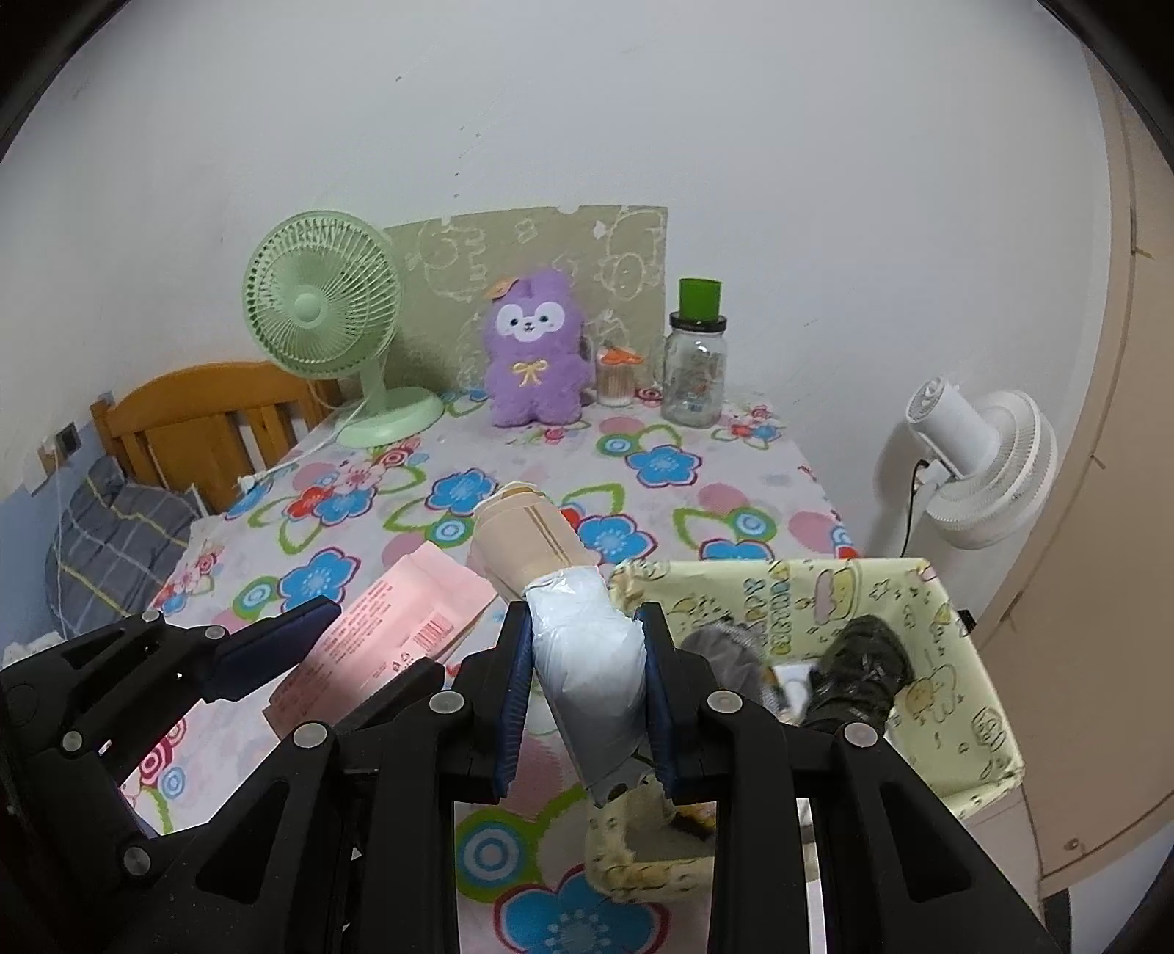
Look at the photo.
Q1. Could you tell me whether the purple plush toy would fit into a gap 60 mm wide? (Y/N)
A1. N

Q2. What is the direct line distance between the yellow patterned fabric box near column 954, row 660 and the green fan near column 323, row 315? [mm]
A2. approx. 629 mm

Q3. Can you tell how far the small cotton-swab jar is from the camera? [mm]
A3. approx. 607 mm

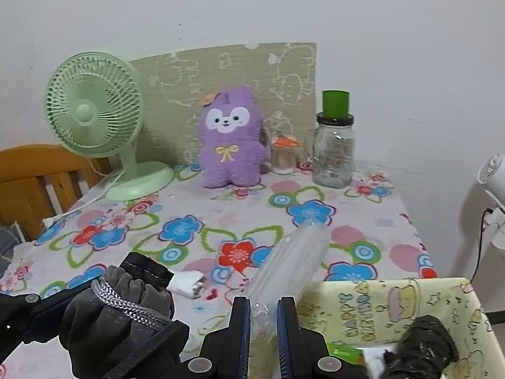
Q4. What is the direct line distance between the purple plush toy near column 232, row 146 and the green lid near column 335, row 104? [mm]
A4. approx. 216 mm

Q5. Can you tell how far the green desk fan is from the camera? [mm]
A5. approx. 454 mm

